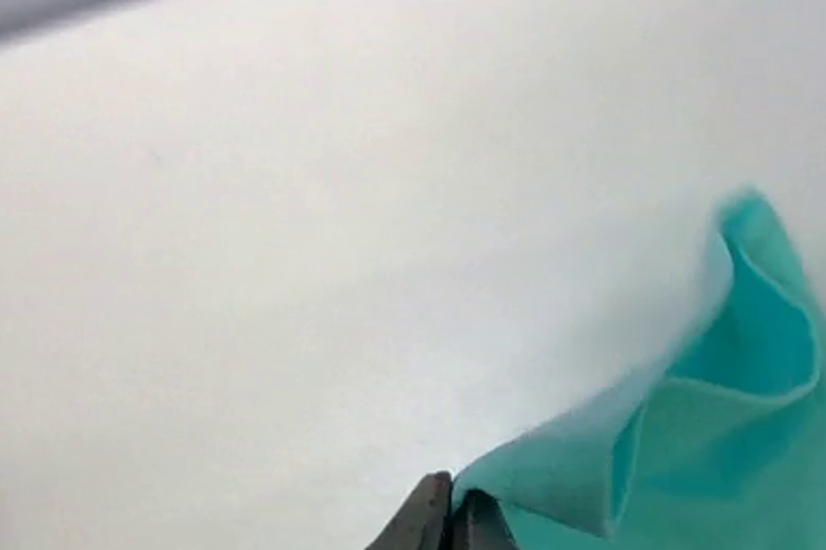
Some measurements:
The gripper's remaining advance to be level with the teal t-shirt at pixel <730, 409> is 0.06 meters.
The lateral correction needed for the teal t-shirt at pixel <730, 409> is to the right.
